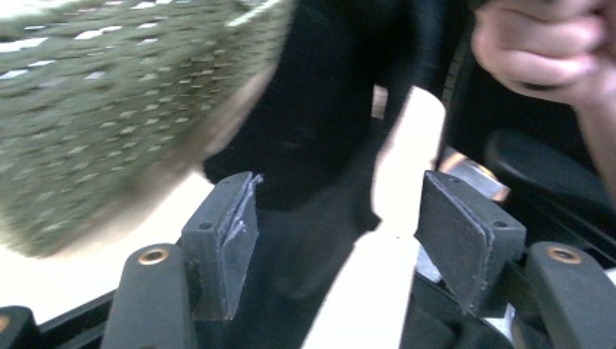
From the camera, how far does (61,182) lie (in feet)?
0.457

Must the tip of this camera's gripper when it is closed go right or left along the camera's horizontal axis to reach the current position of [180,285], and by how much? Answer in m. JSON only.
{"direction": "left", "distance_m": 0.034}

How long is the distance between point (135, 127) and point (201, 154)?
2.48 inches

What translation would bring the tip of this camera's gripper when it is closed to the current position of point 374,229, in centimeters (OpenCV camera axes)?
(4.2, 3.7, 13.7)

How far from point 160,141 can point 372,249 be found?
0.548ft

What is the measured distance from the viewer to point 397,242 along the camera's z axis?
0.823 feet

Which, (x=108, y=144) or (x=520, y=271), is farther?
(x=108, y=144)

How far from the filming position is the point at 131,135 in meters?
0.168

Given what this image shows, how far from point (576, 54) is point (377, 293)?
0.173 metres

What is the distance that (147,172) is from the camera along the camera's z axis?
0.203 meters

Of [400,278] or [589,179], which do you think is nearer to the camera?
[400,278]

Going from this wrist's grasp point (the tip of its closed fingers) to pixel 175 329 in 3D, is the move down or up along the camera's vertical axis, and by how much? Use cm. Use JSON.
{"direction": "down", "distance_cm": 1.7}

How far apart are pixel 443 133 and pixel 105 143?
359mm

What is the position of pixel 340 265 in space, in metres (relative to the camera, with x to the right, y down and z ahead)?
(0.023, 0.064, 0.219)

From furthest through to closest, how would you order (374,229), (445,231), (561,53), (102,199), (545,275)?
1. (374,229)
2. (102,199)
3. (561,53)
4. (445,231)
5. (545,275)

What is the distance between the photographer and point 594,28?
13.8 cm

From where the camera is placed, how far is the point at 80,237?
167 millimetres

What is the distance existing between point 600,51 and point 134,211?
10.16 inches

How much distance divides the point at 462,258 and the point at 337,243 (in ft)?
0.495

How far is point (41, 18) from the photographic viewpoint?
0.303ft

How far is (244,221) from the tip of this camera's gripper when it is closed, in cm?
3.7

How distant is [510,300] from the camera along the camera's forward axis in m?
0.069

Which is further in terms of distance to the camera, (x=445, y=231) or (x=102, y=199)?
(x=102, y=199)

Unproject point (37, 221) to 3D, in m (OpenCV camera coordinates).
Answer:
(-0.121, 0.021, 0.139)

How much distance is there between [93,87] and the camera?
0.411ft

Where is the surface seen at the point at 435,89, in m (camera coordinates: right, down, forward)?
(0.175, -0.115, 0.428)

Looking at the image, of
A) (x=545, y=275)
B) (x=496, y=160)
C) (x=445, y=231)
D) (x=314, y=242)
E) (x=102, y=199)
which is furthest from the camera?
(x=496, y=160)
